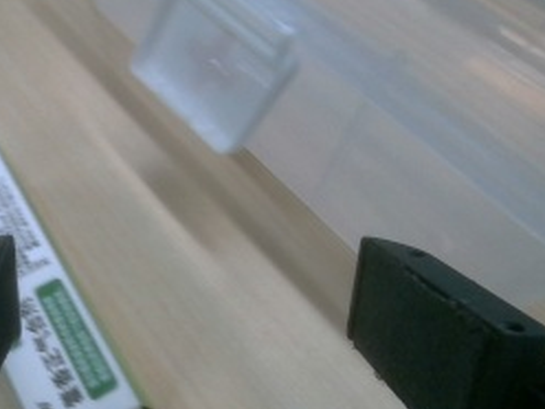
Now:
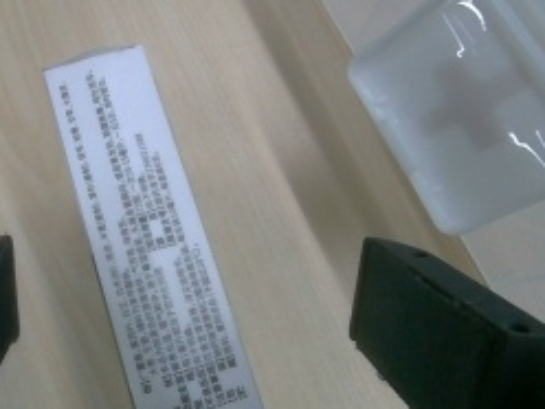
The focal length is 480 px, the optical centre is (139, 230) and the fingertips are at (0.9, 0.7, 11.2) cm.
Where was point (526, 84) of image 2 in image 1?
[234, 40]
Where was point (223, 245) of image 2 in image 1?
[96, 235]
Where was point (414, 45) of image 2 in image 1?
[168, 36]
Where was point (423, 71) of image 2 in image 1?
[180, 51]
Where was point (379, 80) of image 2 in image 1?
[157, 65]
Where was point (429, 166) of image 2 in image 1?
[202, 112]
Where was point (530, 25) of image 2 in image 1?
[216, 0]
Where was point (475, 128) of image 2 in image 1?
[219, 78]
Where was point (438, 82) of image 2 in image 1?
[189, 55]
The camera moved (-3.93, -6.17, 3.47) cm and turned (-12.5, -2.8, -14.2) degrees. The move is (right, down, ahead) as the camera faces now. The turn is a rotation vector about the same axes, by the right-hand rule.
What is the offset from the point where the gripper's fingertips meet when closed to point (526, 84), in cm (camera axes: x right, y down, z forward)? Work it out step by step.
Same point in image 1: (234, 40)
Lens distortion: small
Corrected for the turn = (234, 40) rotated by (12.5, 2.8, 14.2) degrees = (335, -60)
Disparity in x = 335 - 526 = -191 px
Pixels from centre = 335 - 139 = 196 px
Depth = (focal length * move right - pixels from centre * move ahead) / disparity = (480 * (-3.93) - 196 * 3.47) / (-191) = (-1886.4 - 680.12) / (-191) = -2566.52 / (-191) = 13.4 cm
Right of the camera = (x - centre x) * depth / focal length = (526 - 139) * 13.4 / 480 = 10.8 cm
Down from the camera = (y - centre y) * depth / focal length = (84 - 230) * 13.4 / 480 = -4.1 cm
From the fingertips = (right, down, depth) - fingertips = (10.8, -4.1, 13.4) - (0.9, 0.7, 11.2) = (9.9, -4.8, 2.2) cm
Between the fingers? no
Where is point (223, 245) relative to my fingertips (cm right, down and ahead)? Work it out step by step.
Same point in image 1: (96, 235)
Lens distortion: small
Corrected for the turn = (96, 235) rotated by (12.5, 2.8, 14.2) degrees = (132, 122)
Disparity in y = 122 - 245 = -123 px
Pixels from centre = 122 - 230 = -108 px
Depth = (focal length * move down - pixels from centre * move ahead) / disparity = (480 * (-6.17) - (-108) * 3.47) / (-123) = (-2961.6 - (-374.76)) / (-123) = -2586.84 / (-123) = 21.0 cm
Right of the camera = (x - centre x) * depth / focal length = (223 - 139) * 21.0 / 480 = 3.7 cm
Down from the camera = (y - centre y) * depth / focal length = (245 - 230) * 21.0 / 480 = 0.7 cm
From the fingertips = (right, down, depth) - fingertips = (3.7, 0.7, 21.0) - (0.9, 0.7, 11.2) = (2.8, 0.0, 9.8) cm
Between the fingers? no
